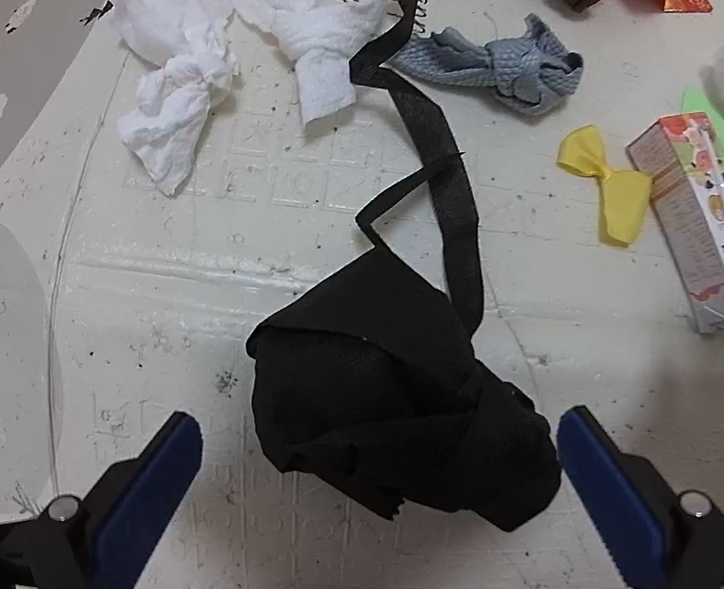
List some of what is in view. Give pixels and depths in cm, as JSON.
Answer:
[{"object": "white play mat", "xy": [177, 286], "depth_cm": 17.8}]

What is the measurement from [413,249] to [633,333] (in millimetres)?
108

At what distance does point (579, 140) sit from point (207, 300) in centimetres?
19.0

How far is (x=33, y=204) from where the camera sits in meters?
0.182

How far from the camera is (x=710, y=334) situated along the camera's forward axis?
17.0cm

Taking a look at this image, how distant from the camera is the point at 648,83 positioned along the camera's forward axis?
0.656 feet

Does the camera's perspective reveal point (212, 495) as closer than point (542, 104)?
Yes

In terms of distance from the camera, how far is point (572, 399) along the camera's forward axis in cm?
16.7

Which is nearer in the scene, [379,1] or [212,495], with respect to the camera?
[212,495]

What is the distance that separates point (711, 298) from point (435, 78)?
178 mm

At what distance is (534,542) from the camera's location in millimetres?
159

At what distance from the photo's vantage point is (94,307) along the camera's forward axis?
0.176 m

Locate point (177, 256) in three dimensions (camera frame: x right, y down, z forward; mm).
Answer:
(-81, -16, 180)

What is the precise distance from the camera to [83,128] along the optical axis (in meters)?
0.189

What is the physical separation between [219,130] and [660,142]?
0.219 meters

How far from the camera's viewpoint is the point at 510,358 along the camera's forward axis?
170mm

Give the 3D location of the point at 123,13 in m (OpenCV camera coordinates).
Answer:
(-0.138, -0.159, 0.184)

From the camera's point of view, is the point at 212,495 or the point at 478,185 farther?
the point at 478,185
